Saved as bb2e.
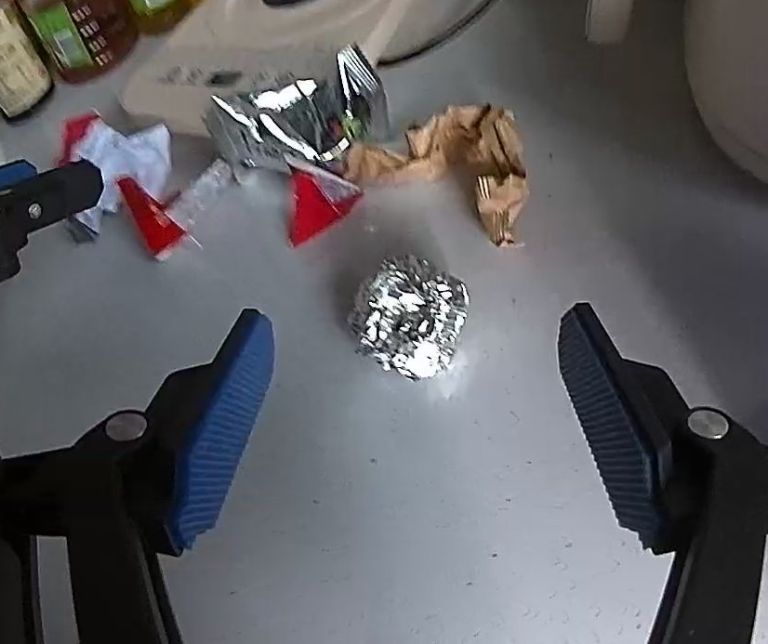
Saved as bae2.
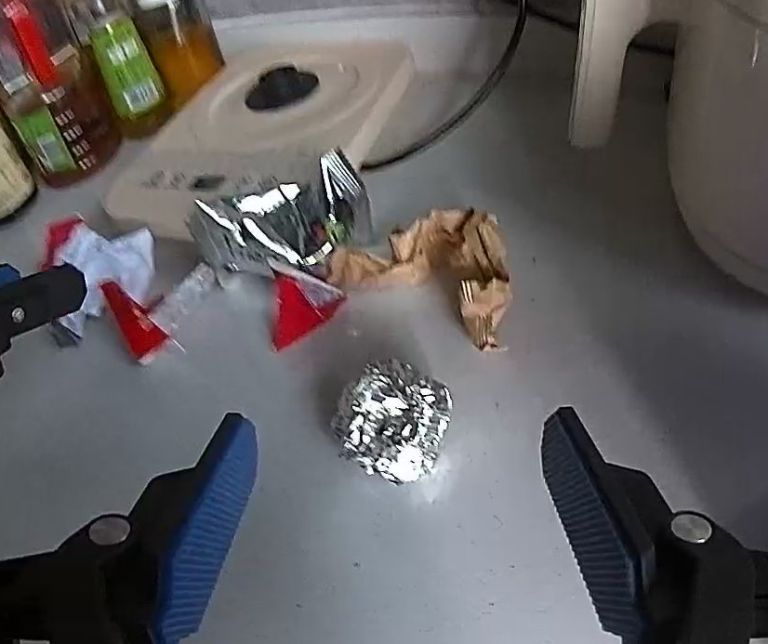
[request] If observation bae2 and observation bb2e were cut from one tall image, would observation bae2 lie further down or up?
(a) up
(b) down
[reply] (a)
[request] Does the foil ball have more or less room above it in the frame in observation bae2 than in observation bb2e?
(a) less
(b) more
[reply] (b)
